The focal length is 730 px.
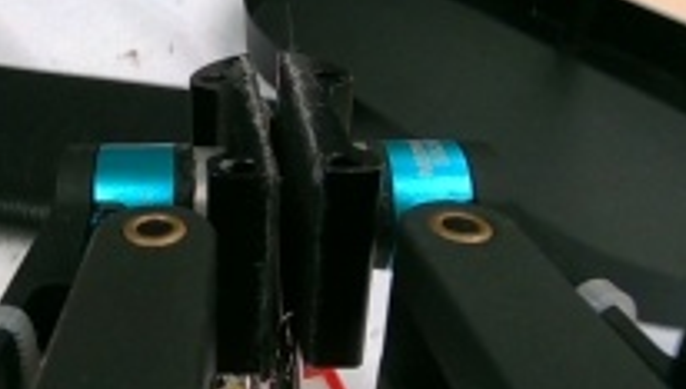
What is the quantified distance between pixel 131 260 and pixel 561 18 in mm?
378

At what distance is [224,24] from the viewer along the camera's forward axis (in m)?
0.41

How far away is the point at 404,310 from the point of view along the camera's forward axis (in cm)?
8.0

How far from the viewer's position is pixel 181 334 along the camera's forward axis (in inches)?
2.34

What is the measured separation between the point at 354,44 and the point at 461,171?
1.026ft

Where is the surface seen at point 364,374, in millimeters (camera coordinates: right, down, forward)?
(6, 63, 264)

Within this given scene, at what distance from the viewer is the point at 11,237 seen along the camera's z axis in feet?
0.95

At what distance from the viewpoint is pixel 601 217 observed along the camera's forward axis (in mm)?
321

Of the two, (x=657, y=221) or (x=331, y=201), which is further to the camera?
(x=657, y=221)

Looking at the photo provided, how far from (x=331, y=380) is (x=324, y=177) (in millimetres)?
186

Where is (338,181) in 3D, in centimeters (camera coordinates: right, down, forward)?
(-0.1, -0.2, 8.4)

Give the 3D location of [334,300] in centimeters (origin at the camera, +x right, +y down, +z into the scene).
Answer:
(-0.1, 1.3, 9.0)

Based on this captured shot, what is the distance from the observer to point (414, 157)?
9.5 centimetres

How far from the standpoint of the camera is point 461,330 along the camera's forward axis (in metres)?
0.07

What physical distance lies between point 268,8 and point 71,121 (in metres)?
0.15

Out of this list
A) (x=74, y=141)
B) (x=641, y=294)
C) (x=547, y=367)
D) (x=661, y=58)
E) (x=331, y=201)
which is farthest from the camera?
(x=661, y=58)

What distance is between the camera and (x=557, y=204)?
1.066 feet

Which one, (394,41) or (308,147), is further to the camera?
(394,41)

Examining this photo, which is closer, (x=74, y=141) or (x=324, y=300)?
(x=324, y=300)

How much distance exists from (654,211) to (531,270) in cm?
27.4

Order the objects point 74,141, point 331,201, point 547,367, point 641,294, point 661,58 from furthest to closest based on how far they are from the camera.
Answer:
point 661,58
point 74,141
point 641,294
point 331,201
point 547,367

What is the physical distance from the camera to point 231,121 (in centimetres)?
9.8

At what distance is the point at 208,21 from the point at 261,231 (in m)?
0.34
